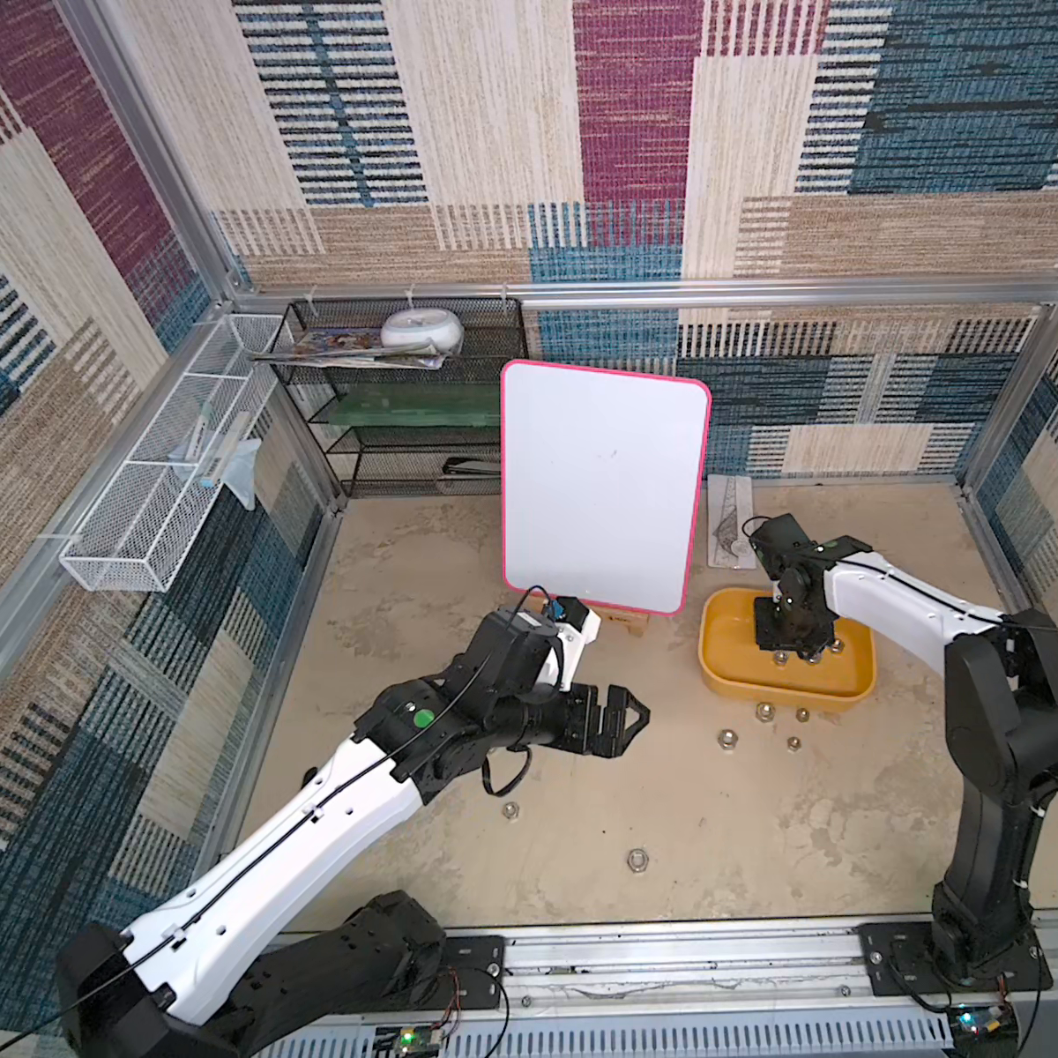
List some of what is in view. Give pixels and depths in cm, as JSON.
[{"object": "black wire shelf rack", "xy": [403, 393], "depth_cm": 108.4}, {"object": "magazine on shelf", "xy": [343, 348], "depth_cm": 93.3}, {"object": "white round device", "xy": [434, 329], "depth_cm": 90.3}]
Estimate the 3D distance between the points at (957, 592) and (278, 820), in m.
0.997
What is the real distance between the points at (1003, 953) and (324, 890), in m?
0.664
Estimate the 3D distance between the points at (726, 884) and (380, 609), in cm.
65.5
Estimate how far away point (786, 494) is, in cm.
121.8
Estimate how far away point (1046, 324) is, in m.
0.997
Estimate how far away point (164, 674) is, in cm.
82.1
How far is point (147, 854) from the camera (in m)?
0.788
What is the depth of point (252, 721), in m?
1.001
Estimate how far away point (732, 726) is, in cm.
93.2
